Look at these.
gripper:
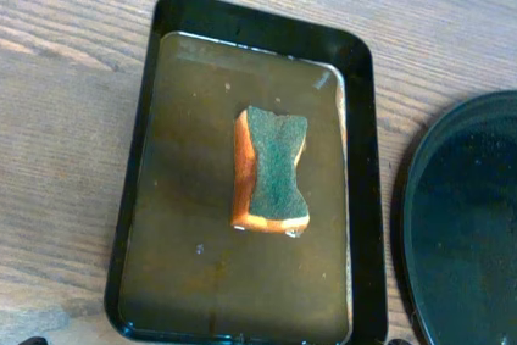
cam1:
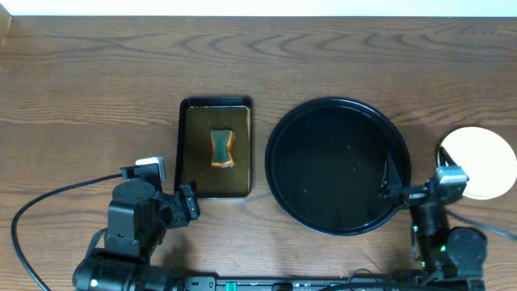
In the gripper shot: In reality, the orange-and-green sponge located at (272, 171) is 4.7 cm wide.
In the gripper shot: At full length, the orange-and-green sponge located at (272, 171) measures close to 9.2 cm.
